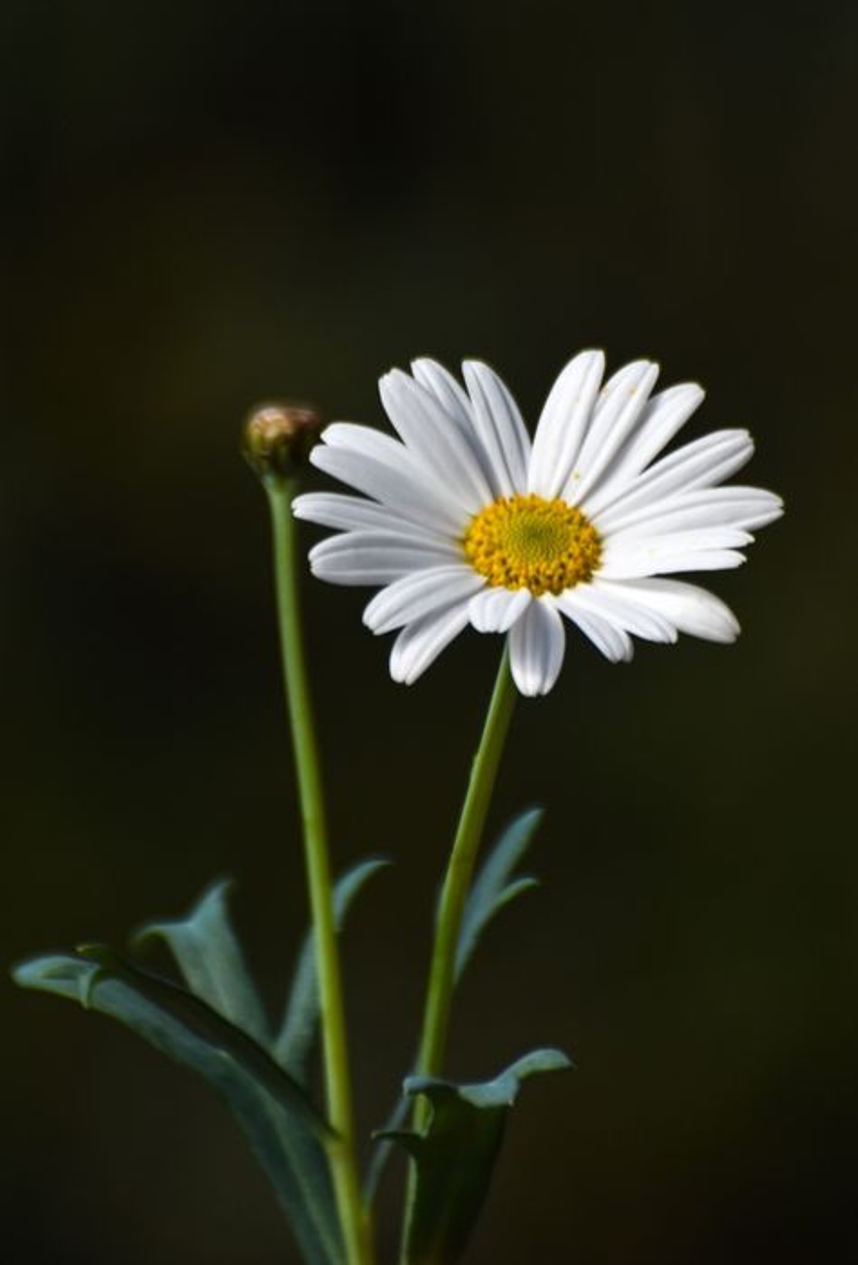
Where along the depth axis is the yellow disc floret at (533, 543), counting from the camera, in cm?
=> It's about 23.2 centimeters away.
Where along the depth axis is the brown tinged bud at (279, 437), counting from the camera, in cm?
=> It's about 24.5 centimeters away.
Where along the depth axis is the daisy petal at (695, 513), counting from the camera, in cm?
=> It's about 22.6 centimeters away.
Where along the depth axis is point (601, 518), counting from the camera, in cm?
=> It's about 23.5 centimeters away.
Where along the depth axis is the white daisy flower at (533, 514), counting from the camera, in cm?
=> It's about 23.5 centimeters away.
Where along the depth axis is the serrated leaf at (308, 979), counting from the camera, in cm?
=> It's about 25.5 centimeters away.
